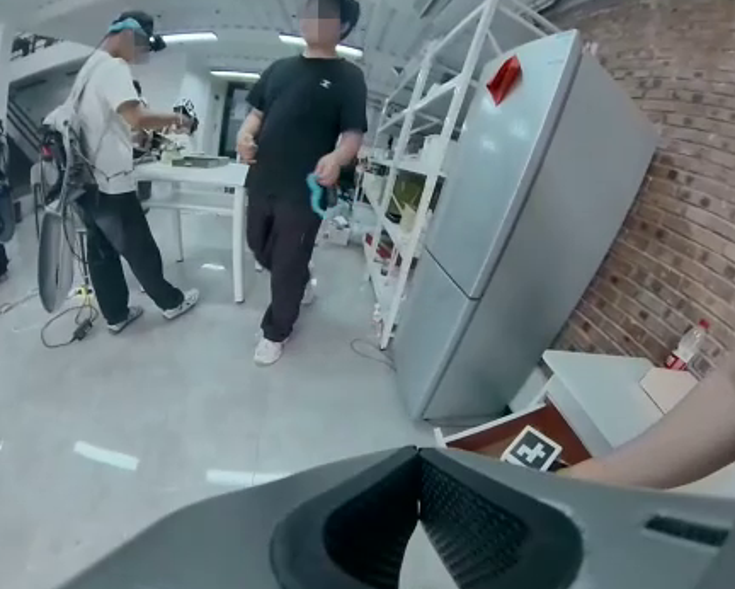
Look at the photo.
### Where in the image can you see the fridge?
(519, 217)

